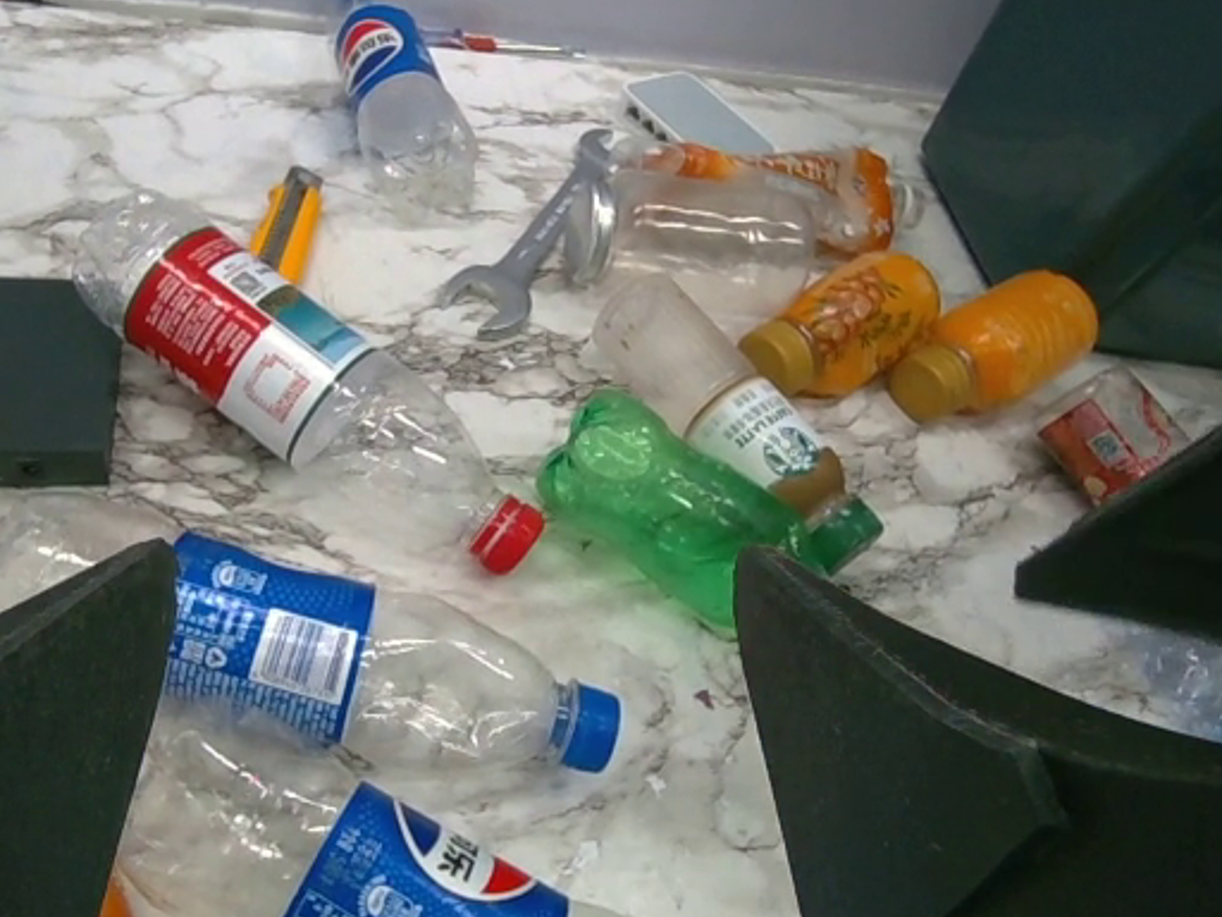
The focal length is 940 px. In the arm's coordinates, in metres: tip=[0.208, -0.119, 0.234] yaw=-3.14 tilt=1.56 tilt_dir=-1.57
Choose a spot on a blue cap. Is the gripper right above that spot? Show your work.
Blue cap: pixel (593, 710)
Going straight down, the gripper lands at: (358, 861)
Gap right in the image ~ 0.079 m
Gap up in the image ~ 0.061 m
Image right, in the arm's axes = (cos(yaw), sin(yaw)) = (cos(-3.14), sin(-3.14)) = (-1.000, -0.002)
Image up, in the arm's axes = (-sin(yaw), cos(yaw)) = (0.002, -1.000)
Move = gap right * image right + gap up * image up = 0.079 * (-1.000, -0.002) + 0.061 * (0.002, -1.000) = (-0.079, -0.061) m
Target = tip + move = (0.208, -0.119) + (-0.079, -0.061) = (0.129, -0.180) m
Distance to move = sqrt((-0.079)**2 + (-0.061)**2) = 0.100 m
Lined up (within 0.02 m)? 0.100 >= 0.02, so no
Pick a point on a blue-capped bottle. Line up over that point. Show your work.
Blue-capped bottle: pixel (418, 139)
Going straight down, the gripper lands at: (358, 861)
Gap right in the image ~ -0.003 m
Gap up in the image ~ 0.375 m
Image right, in the arm's axes = (cos(yaw), sin(yaw)) = (cos(-3.14), sin(-3.14)) = (-1.000, -0.002)
Image up, in the arm's axes = (-sin(yaw), cos(yaw)) = (0.002, -1.000)
Move = gap right * image right + gap up * image up = -0.003 * (-1.000, -0.002) + 0.375 * (0.002, -1.000) = (0.004, -0.375) m
Target = tip + move = (0.208, -0.119) + (0.004, -0.375) = (0.212, -0.494) m
Distance to move = sqrt(0.004**2 + (-0.375)**2) = 0.375 m
Lined up already (within 0.02 m)? 0.375 >= 0.02, so no
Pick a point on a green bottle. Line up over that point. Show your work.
Green bottle: pixel (624, 483)
Going straight down, the gripper lands at: (358, 861)
Gap right in the image ~ 0.094 m
Gap up in the image ~ 0.156 m
Image right, in the arm's axes = (cos(yaw), sin(yaw)) = (cos(-3.14), sin(-3.14)) = (-1.000, -0.002)
Image up, in the arm's axes = (-sin(yaw), cos(yaw)) = (0.002, -1.000)
Move = gap right * image right + gap up * image up = 0.094 * (-1.000, -0.002) + 0.156 * (0.002, -1.000) = (-0.094, -0.156) m
Target = tip + move = (0.208, -0.119) + (-0.094, -0.156) = (0.114, -0.275) m
Distance to move = sqrt((-0.094)**2 + (-0.156)**2) = 0.182 m
Lined up already (within 0.02 m)? 0.182 >= 0.02, so no
